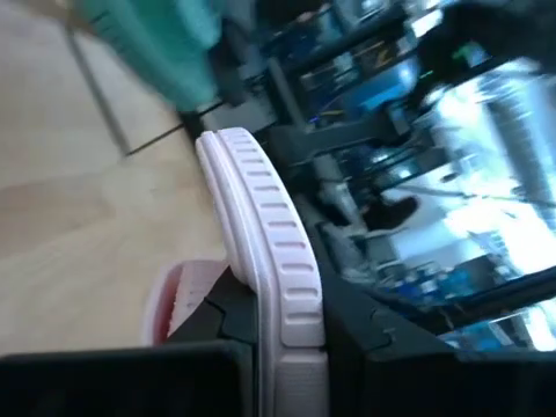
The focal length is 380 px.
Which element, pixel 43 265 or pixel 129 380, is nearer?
pixel 129 380

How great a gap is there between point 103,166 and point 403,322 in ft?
1.222

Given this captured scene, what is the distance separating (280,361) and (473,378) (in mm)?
42

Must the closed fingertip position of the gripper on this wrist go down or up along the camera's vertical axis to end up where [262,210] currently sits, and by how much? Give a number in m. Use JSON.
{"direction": "up", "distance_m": 0.020}

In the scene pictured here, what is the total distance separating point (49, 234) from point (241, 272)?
0.844ft

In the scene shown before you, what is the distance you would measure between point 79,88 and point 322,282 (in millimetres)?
404

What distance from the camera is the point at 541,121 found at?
3.551 meters

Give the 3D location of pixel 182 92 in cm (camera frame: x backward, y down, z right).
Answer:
(-19.2, -6.0, -5.0)

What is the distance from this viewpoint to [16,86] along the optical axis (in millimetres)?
308

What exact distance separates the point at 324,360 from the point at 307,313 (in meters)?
0.010

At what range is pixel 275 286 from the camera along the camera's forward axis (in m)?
0.080

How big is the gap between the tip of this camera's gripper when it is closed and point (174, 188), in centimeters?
41.5

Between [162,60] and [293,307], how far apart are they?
0.480 ft

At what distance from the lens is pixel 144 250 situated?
379 millimetres

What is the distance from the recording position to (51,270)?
0.266m

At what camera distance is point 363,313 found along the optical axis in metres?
0.072

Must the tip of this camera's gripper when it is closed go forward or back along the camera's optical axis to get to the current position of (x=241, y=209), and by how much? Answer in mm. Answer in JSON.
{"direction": "back", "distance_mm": 19}

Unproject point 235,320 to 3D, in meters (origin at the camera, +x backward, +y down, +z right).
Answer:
(-0.067, 0.020, -0.008)

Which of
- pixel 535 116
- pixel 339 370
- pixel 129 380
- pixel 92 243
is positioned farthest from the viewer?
pixel 535 116

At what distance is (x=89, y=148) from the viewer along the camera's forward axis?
36.5cm

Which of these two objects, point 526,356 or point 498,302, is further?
point 498,302

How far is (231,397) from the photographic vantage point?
1.40 inches

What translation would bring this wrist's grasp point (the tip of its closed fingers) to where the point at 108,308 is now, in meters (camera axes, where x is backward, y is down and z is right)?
(-0.191, 0.063, -0.144)

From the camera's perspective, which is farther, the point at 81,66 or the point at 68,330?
the point at 81,66

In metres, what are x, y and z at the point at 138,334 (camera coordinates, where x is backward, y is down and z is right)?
(-0.321, 0.111, -0.123)

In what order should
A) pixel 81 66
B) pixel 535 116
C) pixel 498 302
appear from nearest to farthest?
pixel 81 66, pixel 498 302, pixel 535 116

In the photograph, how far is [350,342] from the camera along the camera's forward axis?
0.065 m
